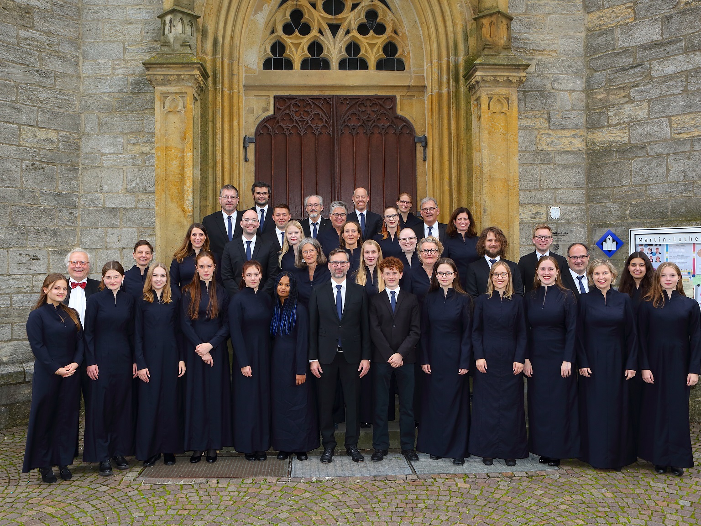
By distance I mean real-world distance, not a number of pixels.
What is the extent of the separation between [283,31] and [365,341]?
4.64m

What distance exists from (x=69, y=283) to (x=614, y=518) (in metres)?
4.94

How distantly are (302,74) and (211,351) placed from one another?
4109 millimetres

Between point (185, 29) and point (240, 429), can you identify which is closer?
point (240, 429)

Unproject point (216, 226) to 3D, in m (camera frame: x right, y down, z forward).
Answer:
(-1.37, -0.37, 5.86)

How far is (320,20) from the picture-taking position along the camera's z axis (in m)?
7.50

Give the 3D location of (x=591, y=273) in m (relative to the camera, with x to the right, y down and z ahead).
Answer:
(2.04, 0.09, 4.91)

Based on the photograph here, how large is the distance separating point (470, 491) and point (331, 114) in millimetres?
5074

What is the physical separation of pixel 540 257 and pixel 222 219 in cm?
321

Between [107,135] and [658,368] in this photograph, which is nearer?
[658,368]

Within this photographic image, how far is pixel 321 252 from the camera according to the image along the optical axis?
5.24 metres

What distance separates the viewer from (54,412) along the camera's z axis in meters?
4.53

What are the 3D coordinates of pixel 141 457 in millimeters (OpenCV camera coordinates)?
(-1720, 1599, 4721)

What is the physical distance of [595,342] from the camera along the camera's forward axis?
15.9 feet

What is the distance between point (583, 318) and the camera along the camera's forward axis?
4912 mm

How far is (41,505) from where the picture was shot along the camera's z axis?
3971 millimetres

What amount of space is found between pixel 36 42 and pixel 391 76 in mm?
4264

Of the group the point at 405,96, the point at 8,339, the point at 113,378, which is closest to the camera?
the point at 113,378

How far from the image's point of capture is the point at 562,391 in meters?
4.82

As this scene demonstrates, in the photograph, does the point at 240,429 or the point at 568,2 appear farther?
the point at 568,2

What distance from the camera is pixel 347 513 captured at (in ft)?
12.4

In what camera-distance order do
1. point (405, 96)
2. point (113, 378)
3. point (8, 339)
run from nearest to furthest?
point (113, 378) → point (8, 339) → point (405, 96)

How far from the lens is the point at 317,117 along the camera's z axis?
7.58 meters
